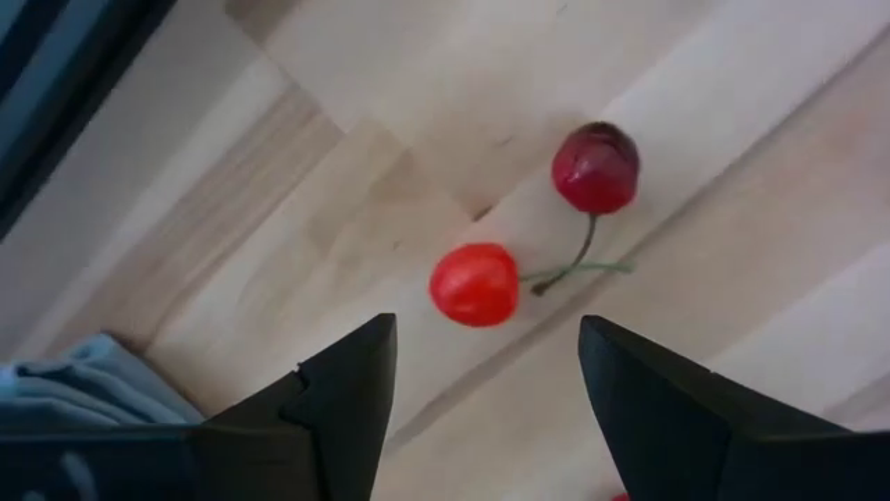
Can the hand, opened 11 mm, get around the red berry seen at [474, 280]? No
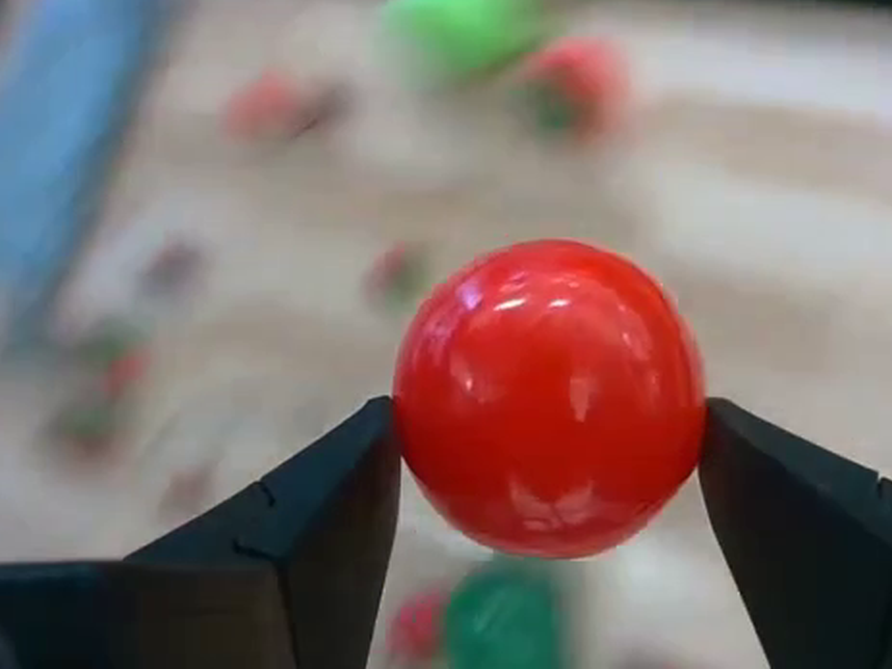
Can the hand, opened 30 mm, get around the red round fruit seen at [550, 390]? No
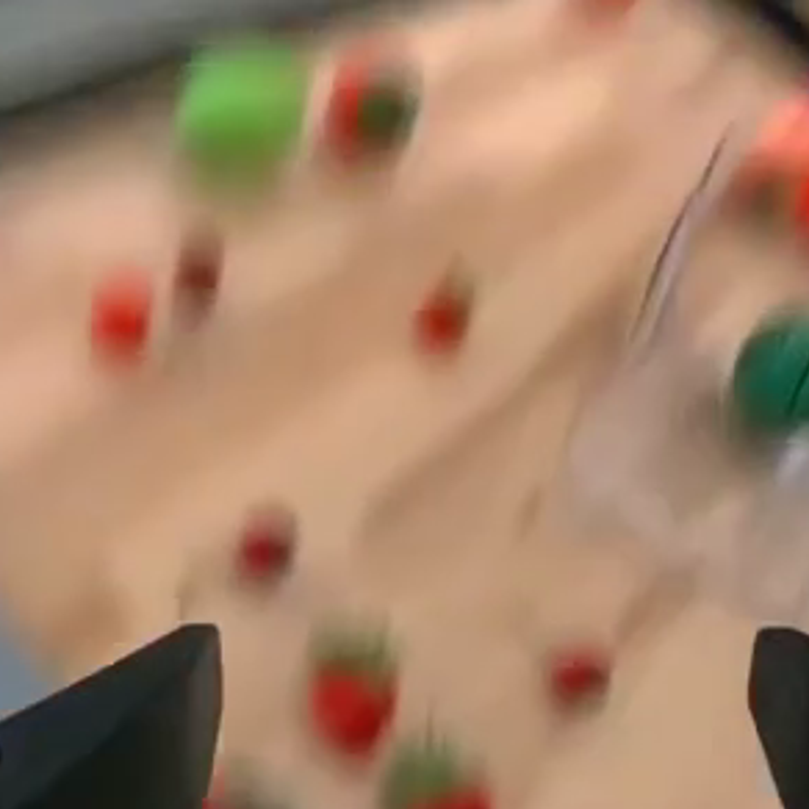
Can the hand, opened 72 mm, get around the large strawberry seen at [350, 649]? Yes
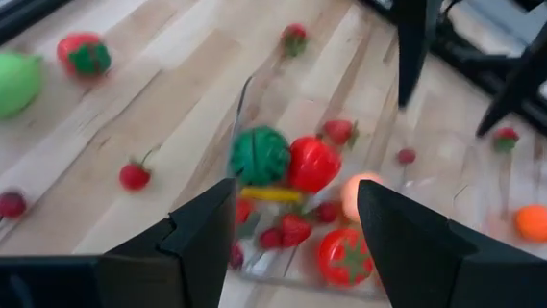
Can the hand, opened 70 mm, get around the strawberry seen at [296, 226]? Yes
